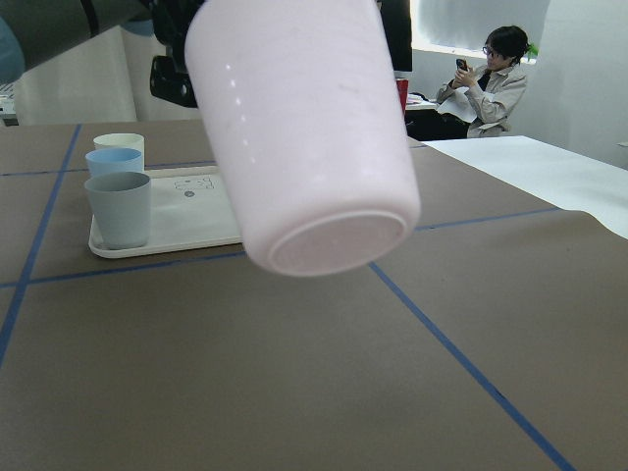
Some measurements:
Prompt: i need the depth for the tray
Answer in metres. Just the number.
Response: 0.710

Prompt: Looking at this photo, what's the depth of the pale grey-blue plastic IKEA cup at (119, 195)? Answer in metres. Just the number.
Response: 0.538

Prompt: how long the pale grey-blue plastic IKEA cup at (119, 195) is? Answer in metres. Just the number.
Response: 0.099

